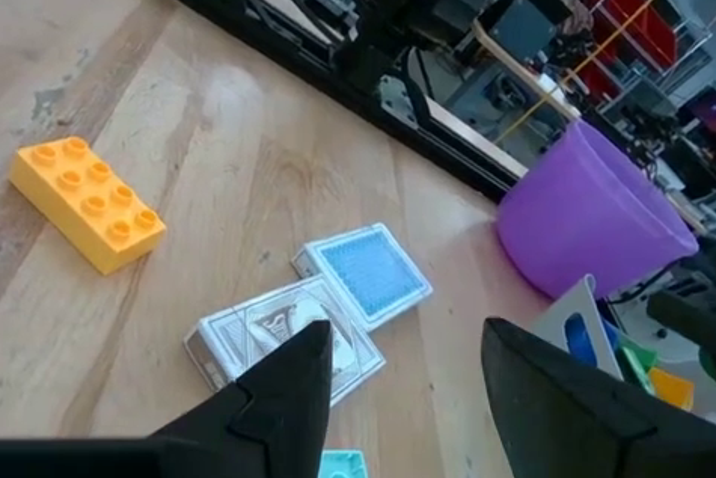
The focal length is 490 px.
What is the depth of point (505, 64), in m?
1.973
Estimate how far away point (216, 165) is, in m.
0.318
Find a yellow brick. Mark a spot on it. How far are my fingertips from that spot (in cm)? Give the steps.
Where the fingertips would meet: at (406, 336), depth ≈ 10.9 cm
Yellow brick: at (62, 177), depth ≈ 21.2 cm
Ahead = object depth - fingertip depth = 21.2 - 10.9 = 10.3 cm
Right of the fingertips ≈ -14.0 cm
Down from the fingertips ≈ -5.2 cm
Distance = √(ahead² + right² + down²) = √(10.3² + (-14.0)² + (-5.2)²) = 18.1 cm
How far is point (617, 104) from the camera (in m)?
3.478
